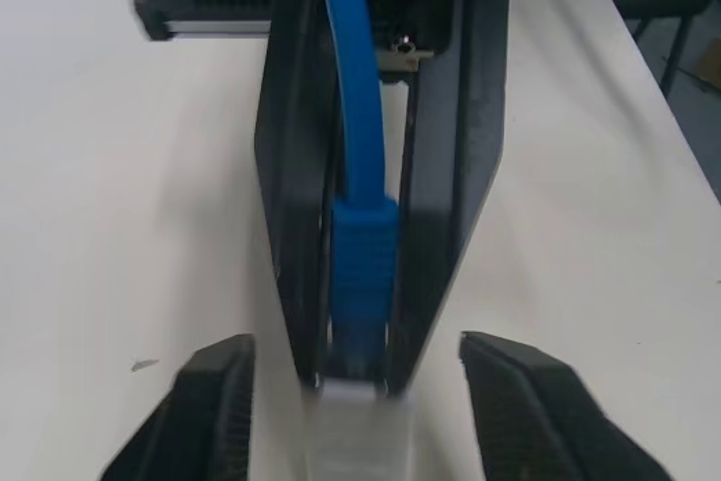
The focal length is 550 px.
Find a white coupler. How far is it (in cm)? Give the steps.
Pixel: (358, 454)
Edges: (306, 445), (409, 453)
Size in pixels = sqrt((409 - 306)^2 + (453 - 445)^2) = 103 px
Physical size ≈ 1.9 cm
Depth = focal length * physical size / size in pixels = 550 * 1.9 / 103 = 10.1 cm
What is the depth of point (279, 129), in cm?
9.2
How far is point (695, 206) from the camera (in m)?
0.16
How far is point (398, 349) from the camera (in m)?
0.09
